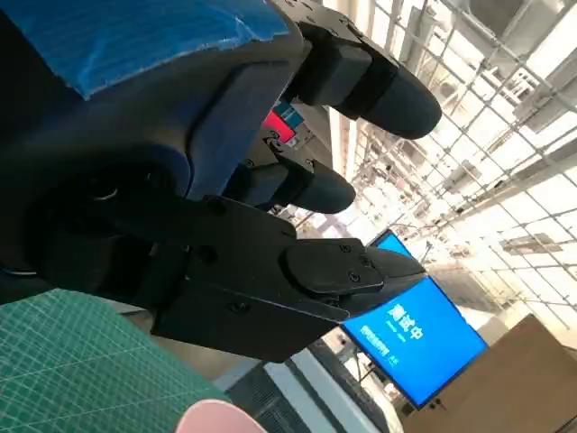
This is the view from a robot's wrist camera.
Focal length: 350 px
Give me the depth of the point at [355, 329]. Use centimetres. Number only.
111.0
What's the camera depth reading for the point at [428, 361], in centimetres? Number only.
108.0
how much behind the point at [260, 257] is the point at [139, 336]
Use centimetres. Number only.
39.1
